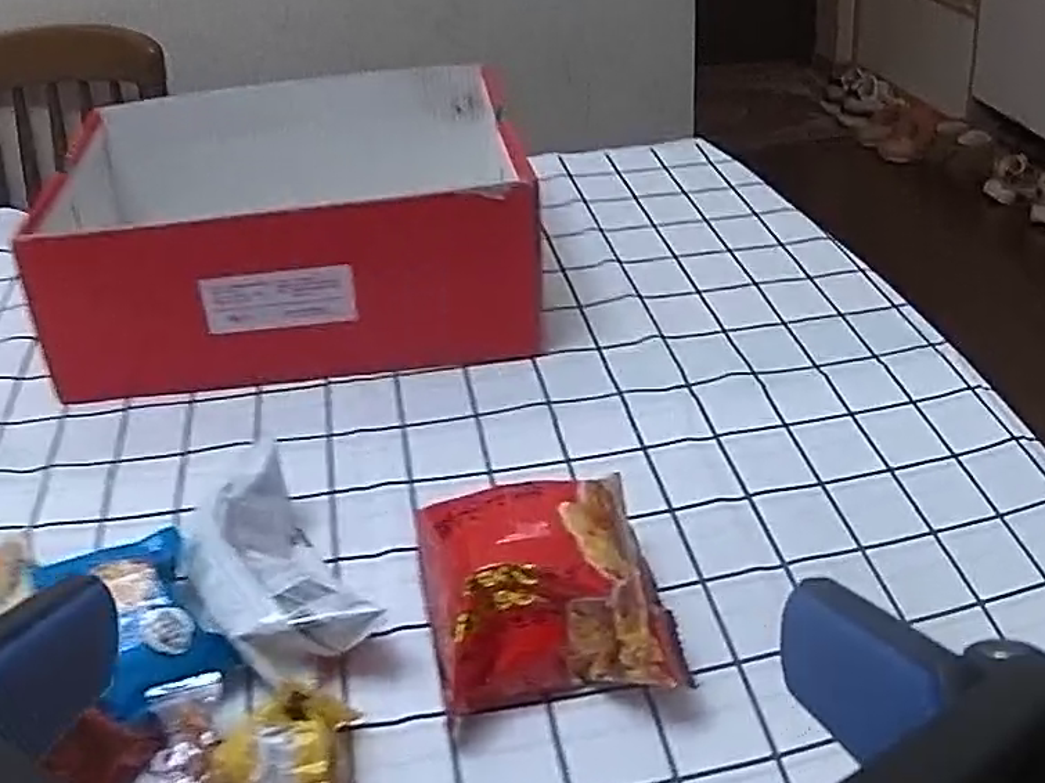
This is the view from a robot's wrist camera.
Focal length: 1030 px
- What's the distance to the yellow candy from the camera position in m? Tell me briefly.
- Roughly 0.318 metres.
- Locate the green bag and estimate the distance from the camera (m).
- I can't see the green bag here.
